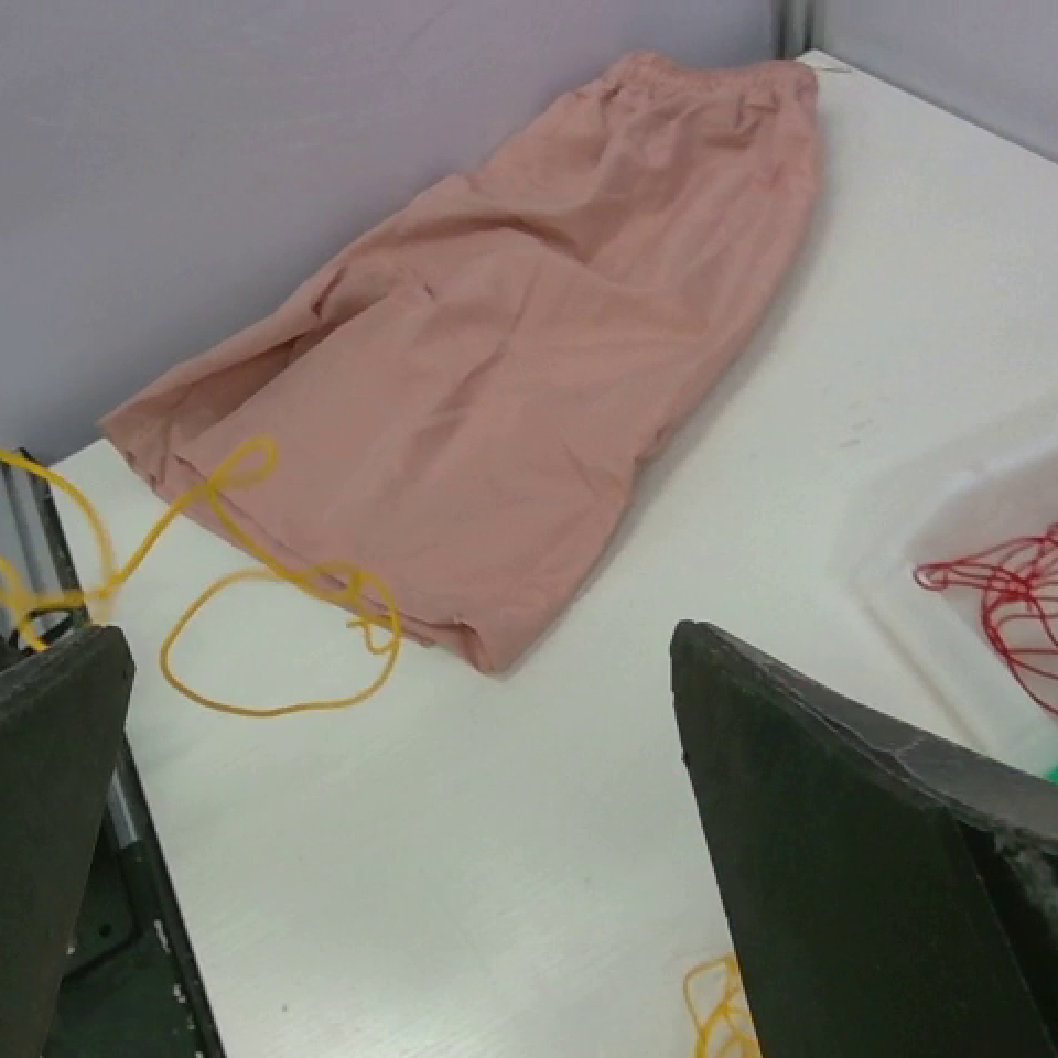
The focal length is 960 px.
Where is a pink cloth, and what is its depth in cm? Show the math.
Pixel: (468, 380)
Opposite edges: (285, 556), (817, 182)
Apparent span = √((817 - 285)² + (556 - 182)²) = 650 px
Actual span ≈ 42.9 cm
Distance = focal length × actual span / apparent span = 960 × 42.9 / 650 = 63.4 cm
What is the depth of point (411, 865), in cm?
46.9
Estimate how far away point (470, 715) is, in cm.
50.7
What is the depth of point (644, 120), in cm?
68.4
